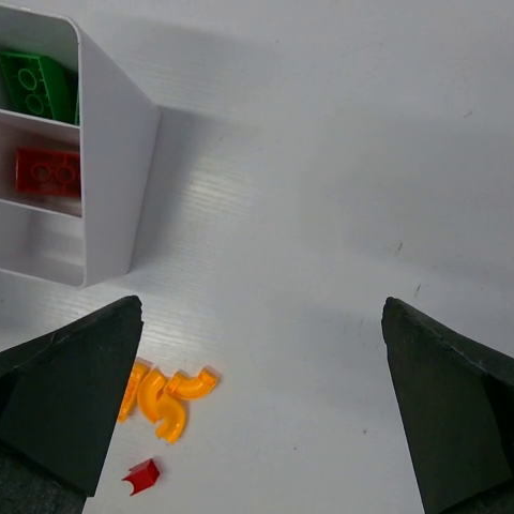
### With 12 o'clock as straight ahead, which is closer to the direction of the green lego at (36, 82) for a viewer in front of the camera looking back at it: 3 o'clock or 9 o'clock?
3 o'clock

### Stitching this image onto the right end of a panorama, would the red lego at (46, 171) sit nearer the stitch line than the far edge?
yes

